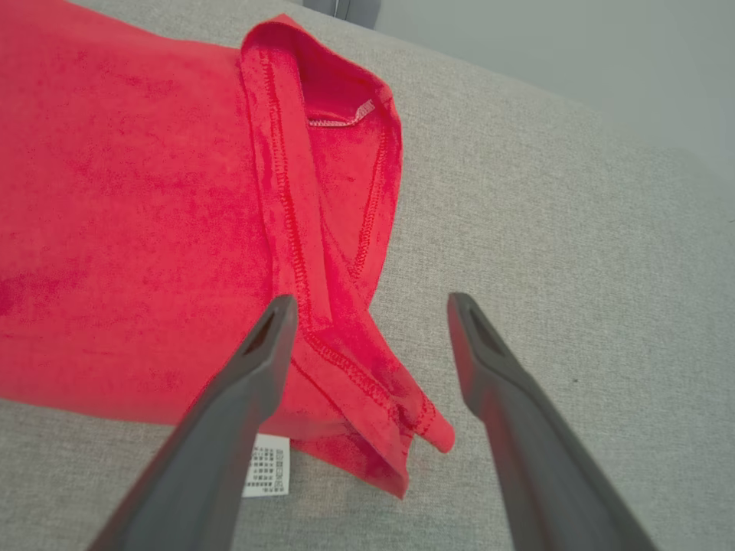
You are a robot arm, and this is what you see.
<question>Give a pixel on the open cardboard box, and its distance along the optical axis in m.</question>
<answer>No open cardboard box in this image</answer>
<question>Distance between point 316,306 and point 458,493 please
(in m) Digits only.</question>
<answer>0.12</answer>
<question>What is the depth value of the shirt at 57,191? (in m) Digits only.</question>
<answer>0.14</answer>
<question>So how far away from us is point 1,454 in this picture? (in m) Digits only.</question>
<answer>0.14</answer>
